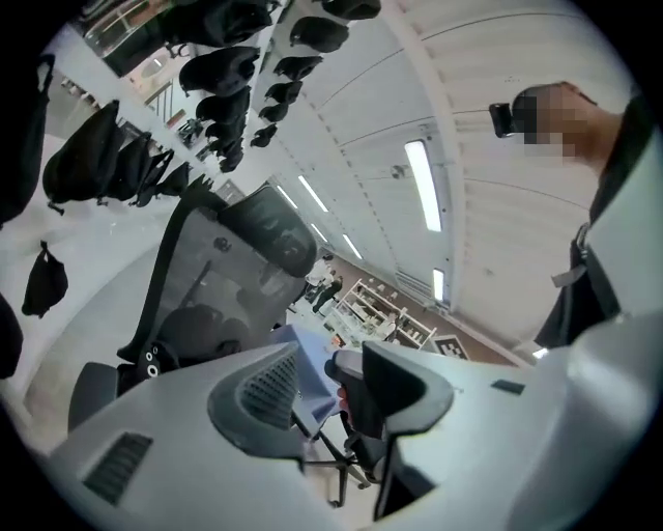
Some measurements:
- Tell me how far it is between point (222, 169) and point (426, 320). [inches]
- Around 209.5 inches, point to point.
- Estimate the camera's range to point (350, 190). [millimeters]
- Looks like 3442 millimeters.
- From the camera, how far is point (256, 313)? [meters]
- Close to 0.554 meters.
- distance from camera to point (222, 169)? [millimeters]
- The camera is 1341 millimeters from point (222, 169).
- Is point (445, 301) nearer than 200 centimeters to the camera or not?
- no
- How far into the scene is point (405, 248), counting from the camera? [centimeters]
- The depth is 368.2 centimeters.
